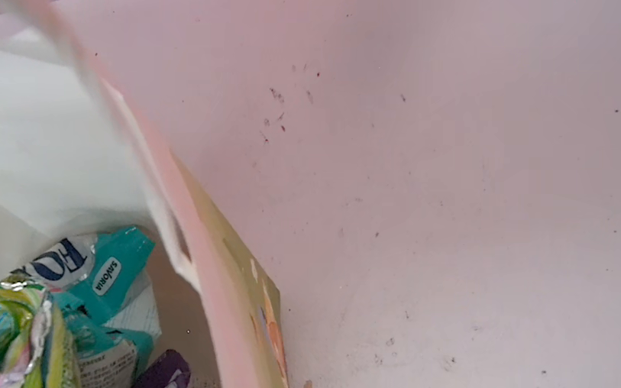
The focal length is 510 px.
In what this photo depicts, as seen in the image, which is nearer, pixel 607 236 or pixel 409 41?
pixel 607 236

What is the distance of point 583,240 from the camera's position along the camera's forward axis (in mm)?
388

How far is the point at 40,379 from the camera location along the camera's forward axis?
17.1 cm

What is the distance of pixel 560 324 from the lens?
36.1 centimetres

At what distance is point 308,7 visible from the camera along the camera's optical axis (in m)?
0.49

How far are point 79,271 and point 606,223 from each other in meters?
0.35

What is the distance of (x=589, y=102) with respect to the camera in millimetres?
436

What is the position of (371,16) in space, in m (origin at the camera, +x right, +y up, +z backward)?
(0.046, 0.136, -0.480)

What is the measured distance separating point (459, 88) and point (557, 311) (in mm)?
177

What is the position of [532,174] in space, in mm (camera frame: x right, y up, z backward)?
(157, 8, -411)

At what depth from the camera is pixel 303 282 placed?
0.38 metres

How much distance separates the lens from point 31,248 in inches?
10.46

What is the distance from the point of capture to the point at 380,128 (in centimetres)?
43.1

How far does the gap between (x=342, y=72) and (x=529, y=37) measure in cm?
14.8

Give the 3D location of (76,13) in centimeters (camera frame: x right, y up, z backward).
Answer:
(-22.9, 16.0, -49.6)

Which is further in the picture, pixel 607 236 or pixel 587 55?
pixel 587 55

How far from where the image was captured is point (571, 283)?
37.3cm

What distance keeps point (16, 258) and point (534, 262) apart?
33.6 centimetres

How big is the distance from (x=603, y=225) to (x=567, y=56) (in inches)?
5.29

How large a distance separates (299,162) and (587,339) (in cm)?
22.9
